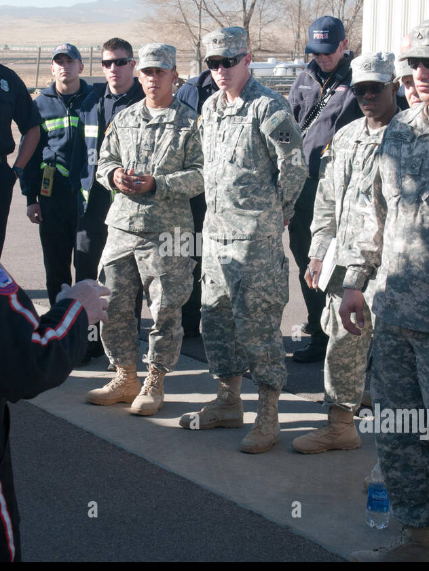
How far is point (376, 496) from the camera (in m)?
3.924
